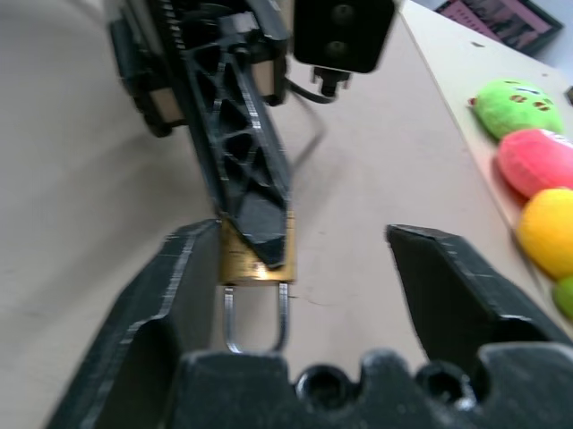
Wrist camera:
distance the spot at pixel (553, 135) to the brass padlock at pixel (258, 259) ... 32 cm
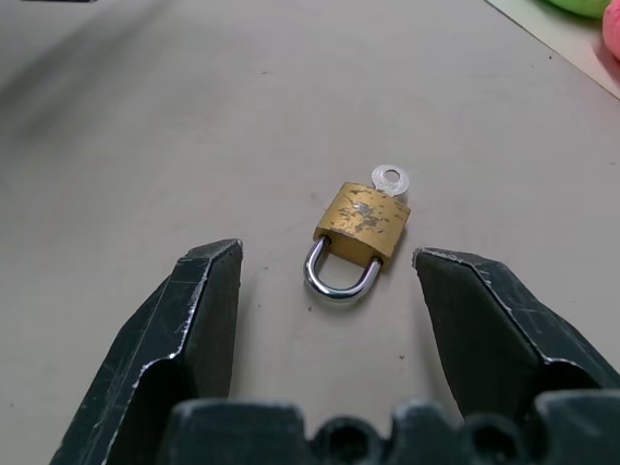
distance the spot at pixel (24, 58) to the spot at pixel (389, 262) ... 18 cm
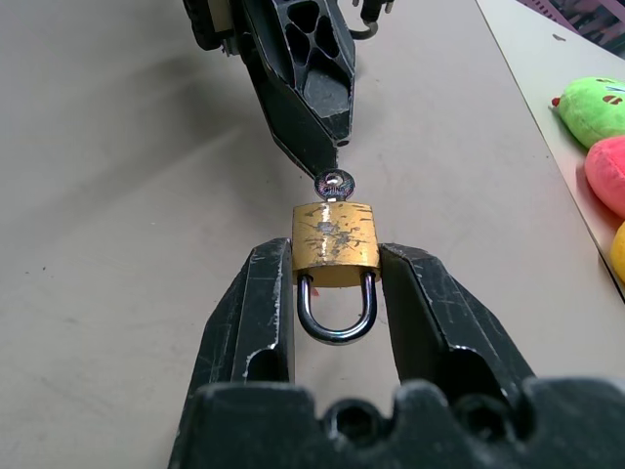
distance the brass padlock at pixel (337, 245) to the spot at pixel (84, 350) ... 8 cm
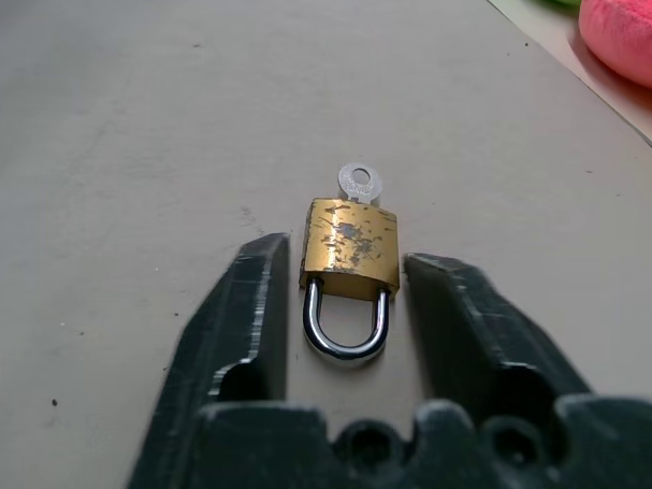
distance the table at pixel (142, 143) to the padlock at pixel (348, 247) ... 7 cm
